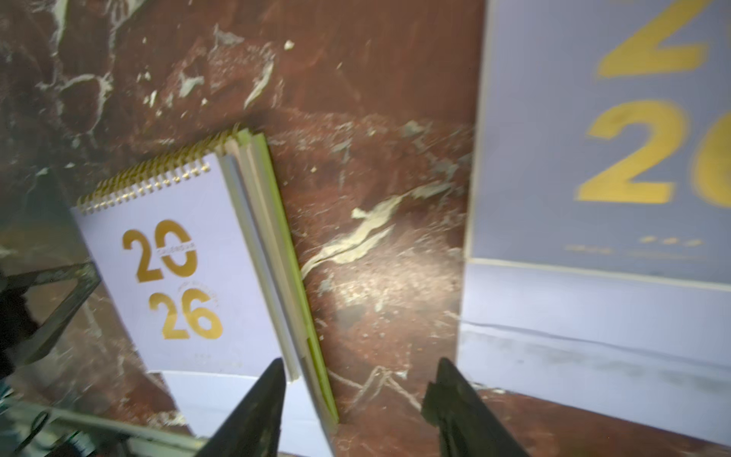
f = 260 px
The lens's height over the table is 147 millimetres.
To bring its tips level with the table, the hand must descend 73 millimetres.
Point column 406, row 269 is 0 millimetres above the table.
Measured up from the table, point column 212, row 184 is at 42 millimetres.
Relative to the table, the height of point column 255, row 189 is 23 millimetres.
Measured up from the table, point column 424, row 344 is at 0 millimetres.
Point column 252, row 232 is 35 millimetres above the table.
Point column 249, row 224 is 35 millimetres above the table.
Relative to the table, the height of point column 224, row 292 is 40 millimetres.
